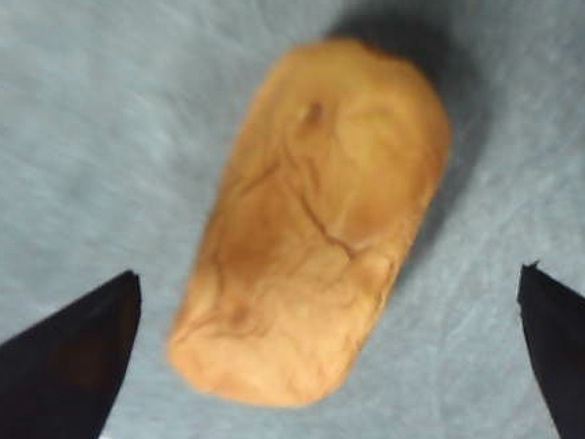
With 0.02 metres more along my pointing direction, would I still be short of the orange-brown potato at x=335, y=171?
Nope.
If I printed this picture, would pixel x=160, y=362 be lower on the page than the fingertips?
Yep.
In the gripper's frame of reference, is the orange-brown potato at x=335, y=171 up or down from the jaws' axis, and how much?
Up 0.022 metres.
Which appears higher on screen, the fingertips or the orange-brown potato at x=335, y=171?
The orange-brown potato at x=335, y=171.
